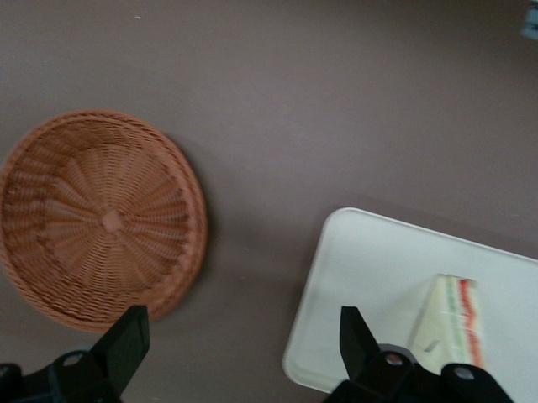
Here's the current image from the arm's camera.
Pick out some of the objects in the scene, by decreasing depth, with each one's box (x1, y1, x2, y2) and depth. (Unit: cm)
brown wicker basket: [0, 110, 207, 332]; 46.2 cm
white plastic tray: [283, 208, 538, 403]; 45.1 cm

